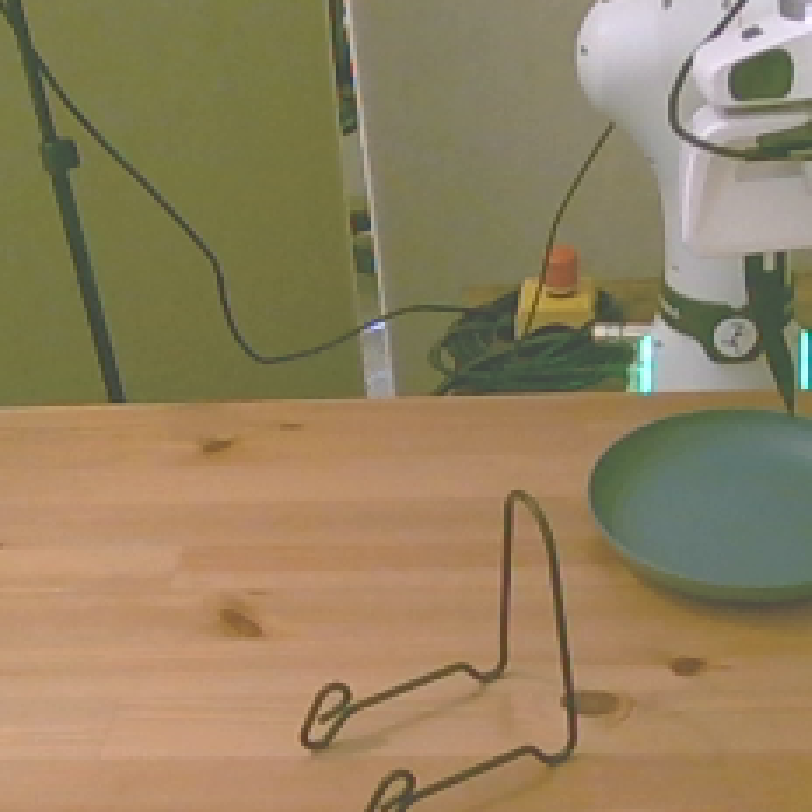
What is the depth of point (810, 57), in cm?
65.4
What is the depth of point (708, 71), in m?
0.674
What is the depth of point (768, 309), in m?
0.739
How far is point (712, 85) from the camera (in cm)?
66.6
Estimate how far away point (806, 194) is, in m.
0.702
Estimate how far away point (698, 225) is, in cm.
70.8
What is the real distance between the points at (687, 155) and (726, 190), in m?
0.028
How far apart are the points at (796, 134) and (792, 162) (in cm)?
1.8
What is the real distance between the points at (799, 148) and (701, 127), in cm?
5.2
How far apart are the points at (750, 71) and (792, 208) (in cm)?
7.8
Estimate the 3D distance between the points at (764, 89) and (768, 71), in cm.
0.8
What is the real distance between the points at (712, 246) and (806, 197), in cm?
5.3
